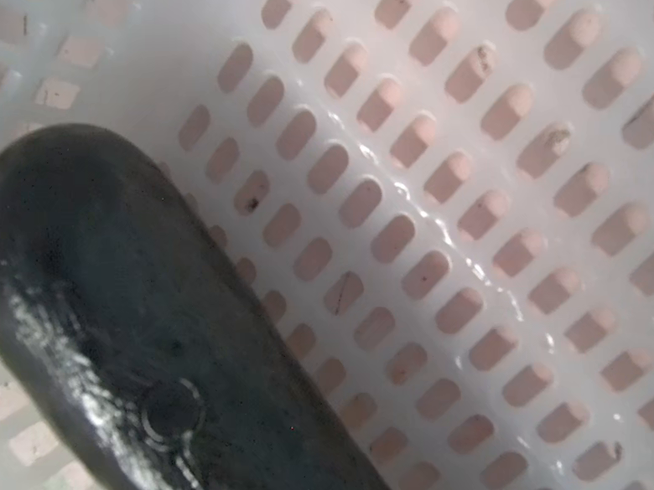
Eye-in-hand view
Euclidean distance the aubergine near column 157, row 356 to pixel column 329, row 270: 4.3 centimeters.
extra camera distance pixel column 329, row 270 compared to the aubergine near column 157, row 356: 3.0 centimeters.
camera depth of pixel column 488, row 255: 11.3 centimeters.
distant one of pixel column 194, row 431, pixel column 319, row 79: Pixel column 319, row 79.
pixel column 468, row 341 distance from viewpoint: 11.7 centimeters.
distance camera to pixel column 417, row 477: 12.6 centimeters.
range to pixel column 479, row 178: 11.1 centimeters.
